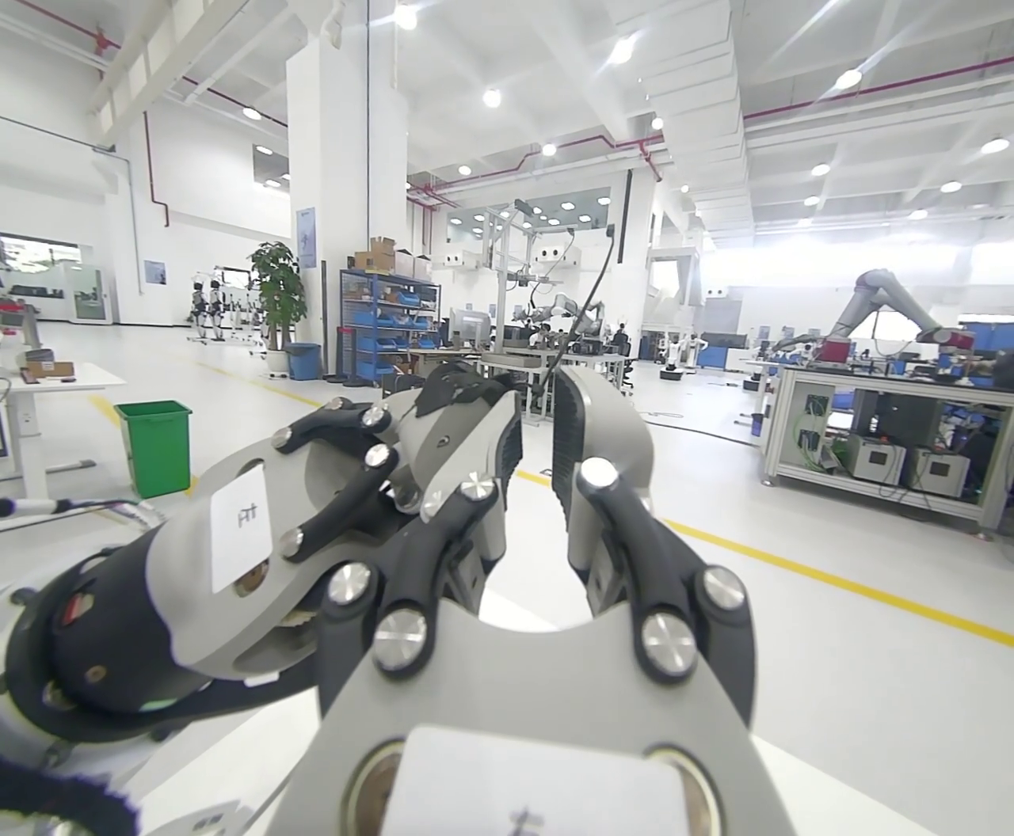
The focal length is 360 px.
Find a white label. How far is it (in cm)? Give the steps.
Pixel: (459, 782)
Edges: (396, 780), (680, 780)
Apparent size = 680 − 396 = 284 px
True size ≈ 3.5 cm
Depth = focal length × true size ÷ apparent size = 360 × 3.5 ÷ 284 = 4.4 cm
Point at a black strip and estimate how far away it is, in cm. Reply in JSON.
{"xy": [628, 169], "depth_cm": 633.7}
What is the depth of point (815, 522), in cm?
221.3
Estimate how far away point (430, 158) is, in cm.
637.6
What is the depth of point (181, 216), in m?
5.873
